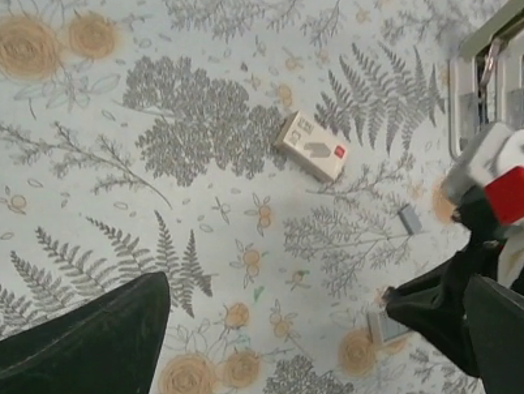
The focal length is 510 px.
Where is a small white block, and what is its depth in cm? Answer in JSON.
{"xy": [304, 141], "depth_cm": 39.3}
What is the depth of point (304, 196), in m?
0.409
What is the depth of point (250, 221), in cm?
38.3
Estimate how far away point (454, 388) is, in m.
0.492
